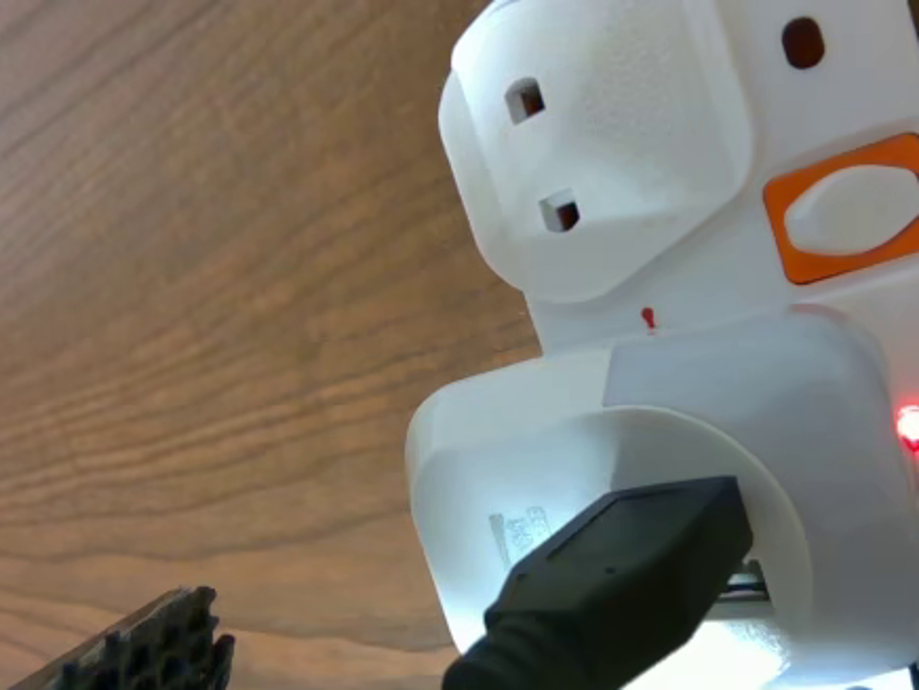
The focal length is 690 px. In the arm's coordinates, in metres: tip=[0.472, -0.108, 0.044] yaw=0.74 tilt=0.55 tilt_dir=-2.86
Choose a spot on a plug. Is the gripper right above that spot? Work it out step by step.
Plug: pixel (599, 140)
Where the gripper would land: (656, 501)
Offset right in the picture ≈ -0.001 m
Offset up in the picture ≈ 0.067 m
Picture right, in the arm's axes = (cos(yaw), sin(yaw)) = (cos(0.74), sin(0.74)) = (0.738, 0.674)
Picture up, in the arm's axes = (-sin(yaw), cos(yaw)) = (-0.674, 0.738)
Move = offset right × picture right + offset up × picture up = -0.001 × (0.738, 0.674) + 0.067 × (-0.674, 0.738) = (-0.046, 0.049) m
New position = tip + move = (0.472, -0.108) + (-0.046, 0.049) = (0.426, -0.059) m
Distance to move = √((-0.046)² + 0.049²) = 0.067 m
Lined up (within 0.02 m)? 0.067 ≥ 0.02, so no
